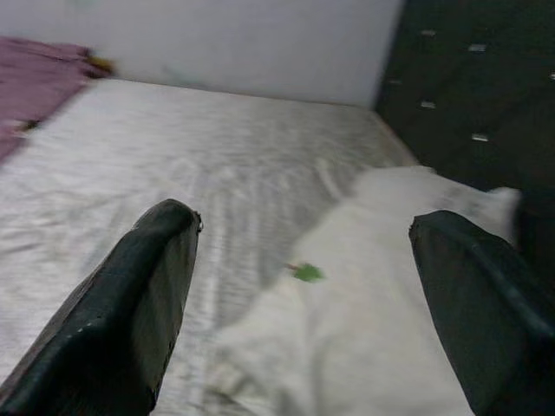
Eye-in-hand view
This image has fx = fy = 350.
> depth from camera for point (420, 231)
Round it.
From where the picture was taken, point (420, 231) is about 10 cm away.
> At what distance from the camera does point (18, 159) appear? Round it.
Point (18, 159) appears at a camera distance of 82 cm.
> Roughly how far is point (363, 258) from point (420, 231) in the actual scene? Round it.
The vector from point (363, 258) to point (420, 231) has a length of 35 cm.
> Distance of point (363, 258) from the lens? Round it.
The photo places point (363, 258) at a depth of 45 cm.
